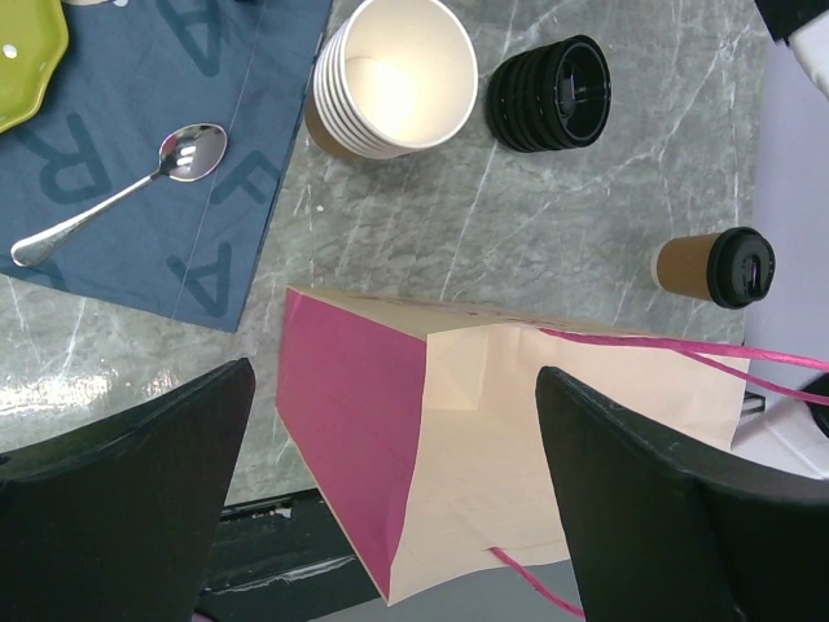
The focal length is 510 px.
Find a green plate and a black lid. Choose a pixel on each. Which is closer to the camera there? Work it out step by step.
Green plate: at (33, 25), depth ≈ 33.2 cm
Black lid: at (741, 262), depth ≈ 51.9 cm
Depths: 33.2 < 51.9
Closer to the camera: green plate
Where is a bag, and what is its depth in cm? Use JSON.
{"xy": [407, 395], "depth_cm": 20.4}
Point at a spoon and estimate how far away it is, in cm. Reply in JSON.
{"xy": [191, 152], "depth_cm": 37.8}
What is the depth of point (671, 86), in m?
0.587
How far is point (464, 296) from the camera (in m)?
0.508
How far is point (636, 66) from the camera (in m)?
0.562
